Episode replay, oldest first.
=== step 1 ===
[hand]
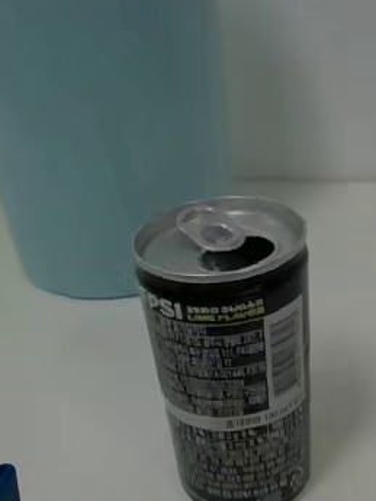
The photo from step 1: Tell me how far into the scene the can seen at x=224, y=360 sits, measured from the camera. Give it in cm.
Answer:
15.8 cm
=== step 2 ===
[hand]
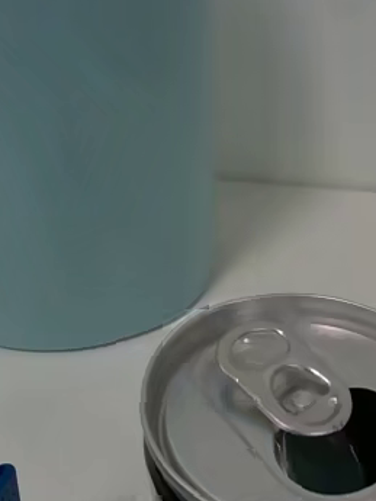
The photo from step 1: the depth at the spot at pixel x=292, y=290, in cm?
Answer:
15.7 cm
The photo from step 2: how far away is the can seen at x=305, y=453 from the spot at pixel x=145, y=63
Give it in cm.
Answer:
16.9 cm
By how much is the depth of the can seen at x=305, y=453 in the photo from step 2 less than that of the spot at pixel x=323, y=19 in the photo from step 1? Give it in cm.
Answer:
33.4 cm
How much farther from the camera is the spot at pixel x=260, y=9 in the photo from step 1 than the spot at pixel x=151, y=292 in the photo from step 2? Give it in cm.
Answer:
16.5 cm
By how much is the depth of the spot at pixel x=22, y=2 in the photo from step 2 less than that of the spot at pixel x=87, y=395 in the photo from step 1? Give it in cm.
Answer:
8.0 cm
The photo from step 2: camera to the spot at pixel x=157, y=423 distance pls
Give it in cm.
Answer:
8.7 cm
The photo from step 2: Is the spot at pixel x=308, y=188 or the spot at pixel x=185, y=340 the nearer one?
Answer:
The spot at pixel x=185, y=340
